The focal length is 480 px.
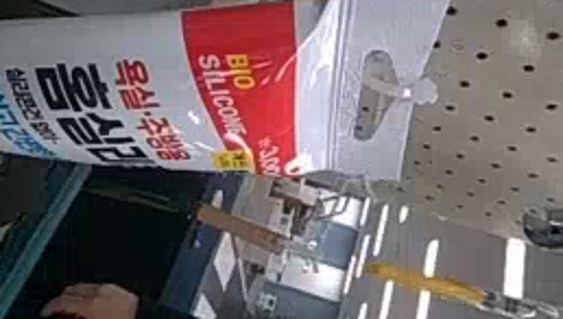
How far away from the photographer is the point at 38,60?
8.0 centimetres

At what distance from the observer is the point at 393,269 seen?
421 mm

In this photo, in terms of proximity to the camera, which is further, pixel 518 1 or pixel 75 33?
pixel 518 1

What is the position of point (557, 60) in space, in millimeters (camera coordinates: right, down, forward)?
(164, -59, 281)

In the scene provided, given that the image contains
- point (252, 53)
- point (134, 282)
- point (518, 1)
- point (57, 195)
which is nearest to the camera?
point (252, 53)

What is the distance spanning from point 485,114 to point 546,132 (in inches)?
1.72

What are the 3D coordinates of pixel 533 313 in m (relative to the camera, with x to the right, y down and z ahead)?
(0.217, 0.132, 0.420)

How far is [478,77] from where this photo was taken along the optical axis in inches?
12.32

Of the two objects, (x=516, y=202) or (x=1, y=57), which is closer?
(x=1, y=57)

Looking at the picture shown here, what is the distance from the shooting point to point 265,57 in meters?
0.07

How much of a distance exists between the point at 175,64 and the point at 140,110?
11 mm

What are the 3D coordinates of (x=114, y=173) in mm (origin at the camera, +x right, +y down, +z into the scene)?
(-170, 14, 480)

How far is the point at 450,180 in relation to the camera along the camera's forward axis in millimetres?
435

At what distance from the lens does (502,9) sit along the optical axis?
0.26 metres

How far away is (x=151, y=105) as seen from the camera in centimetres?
8.0

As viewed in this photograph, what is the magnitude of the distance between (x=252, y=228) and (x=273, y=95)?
385 millimetres

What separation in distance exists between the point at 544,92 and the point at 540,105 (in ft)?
0.04

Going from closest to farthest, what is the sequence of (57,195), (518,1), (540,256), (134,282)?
1. (57,195)
2. (518,1)
3. (134,282)
4. (540,256)

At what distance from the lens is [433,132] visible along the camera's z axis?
37.9cm

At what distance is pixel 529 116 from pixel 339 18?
1.001ft

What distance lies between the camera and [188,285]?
1.81 metres

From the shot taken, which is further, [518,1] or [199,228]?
[199,228]
